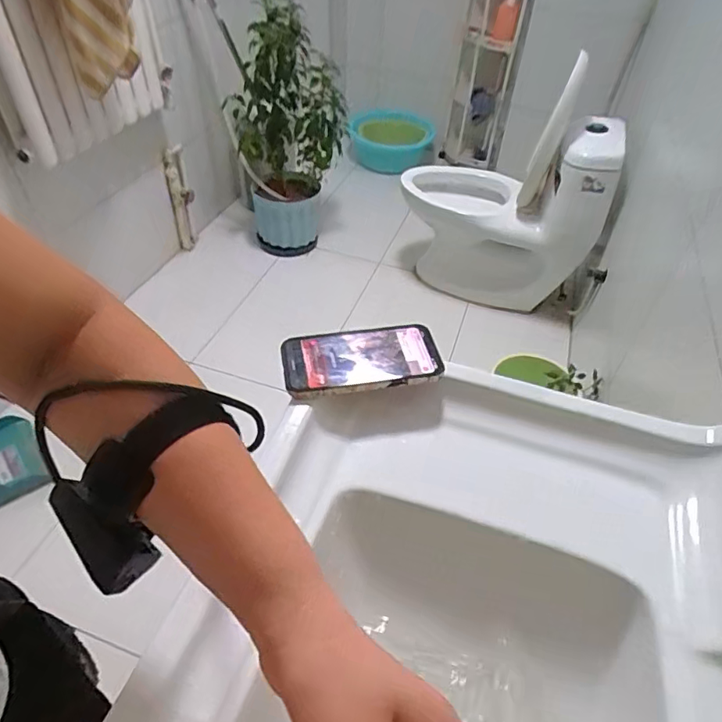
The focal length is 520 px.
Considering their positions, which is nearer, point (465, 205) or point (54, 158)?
point (54, 158)

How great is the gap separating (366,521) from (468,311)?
1.52 metres

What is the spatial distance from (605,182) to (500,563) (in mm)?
1156

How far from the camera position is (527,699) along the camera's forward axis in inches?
17.22

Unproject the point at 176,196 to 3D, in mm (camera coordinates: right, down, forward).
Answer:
(-626, -557, 1771)

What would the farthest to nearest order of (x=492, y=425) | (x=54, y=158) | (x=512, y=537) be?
(x=54, y=158), (x=492, y=425), (x=512, y=537)

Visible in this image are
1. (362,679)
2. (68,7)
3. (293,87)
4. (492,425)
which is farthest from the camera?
(293,87)

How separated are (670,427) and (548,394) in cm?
11.6

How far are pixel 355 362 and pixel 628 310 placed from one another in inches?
51.50

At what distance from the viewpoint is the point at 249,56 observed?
5.061 feet

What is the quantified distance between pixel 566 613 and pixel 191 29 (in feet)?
5.65

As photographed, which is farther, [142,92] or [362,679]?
[142,92]

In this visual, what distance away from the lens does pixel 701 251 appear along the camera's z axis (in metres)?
1.28

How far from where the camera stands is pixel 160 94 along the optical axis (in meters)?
1.43

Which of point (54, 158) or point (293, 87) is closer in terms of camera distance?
point (54, 158)

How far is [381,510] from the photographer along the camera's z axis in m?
0.49

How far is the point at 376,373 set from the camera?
1.749 ft

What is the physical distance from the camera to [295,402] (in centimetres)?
51.4

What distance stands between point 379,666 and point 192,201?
1.83 metres

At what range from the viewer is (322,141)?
5.708 ft

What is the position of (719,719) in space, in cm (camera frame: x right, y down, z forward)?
(25.6, 25.6, 37.4)

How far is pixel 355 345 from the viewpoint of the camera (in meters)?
0.56

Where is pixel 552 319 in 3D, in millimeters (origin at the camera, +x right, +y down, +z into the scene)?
(642, -138, 1756)
